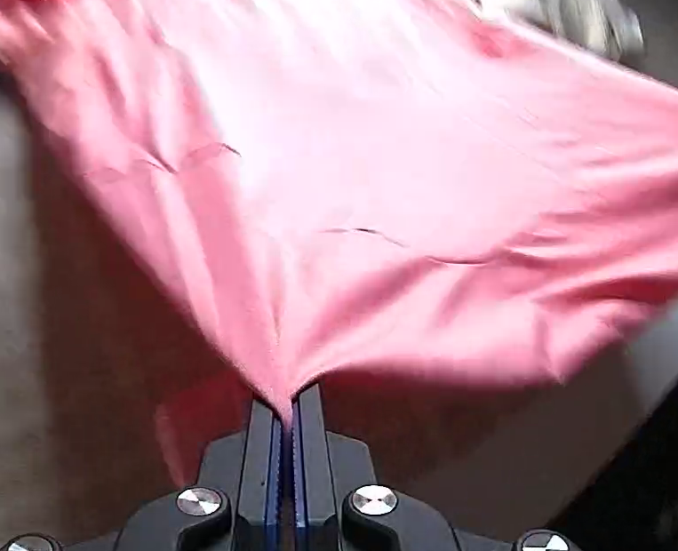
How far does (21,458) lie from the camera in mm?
236

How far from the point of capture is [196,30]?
0.362 meters

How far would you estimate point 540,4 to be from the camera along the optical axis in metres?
0.501

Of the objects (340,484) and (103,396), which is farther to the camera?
(103,396)

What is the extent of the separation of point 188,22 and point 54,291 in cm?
22.1

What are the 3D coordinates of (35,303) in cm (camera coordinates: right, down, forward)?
(-17.0, 1.8, 27.4)

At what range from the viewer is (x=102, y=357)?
11.06 inches

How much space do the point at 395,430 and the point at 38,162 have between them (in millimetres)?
281

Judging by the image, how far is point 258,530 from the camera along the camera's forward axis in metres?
0.081

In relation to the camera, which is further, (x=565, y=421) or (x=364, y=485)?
(x=565, y=421)

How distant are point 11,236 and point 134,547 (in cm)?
27.3

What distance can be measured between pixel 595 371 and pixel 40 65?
0.461m

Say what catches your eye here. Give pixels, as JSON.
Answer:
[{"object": "pink garment", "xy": [369, 143]}]

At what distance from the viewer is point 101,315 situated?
0.290 metres

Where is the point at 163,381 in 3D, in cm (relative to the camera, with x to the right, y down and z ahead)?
(-9.7, 6.0, 29.1)

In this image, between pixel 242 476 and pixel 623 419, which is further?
pixel 623 419

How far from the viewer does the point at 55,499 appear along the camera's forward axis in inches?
9.33

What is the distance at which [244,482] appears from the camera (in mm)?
93
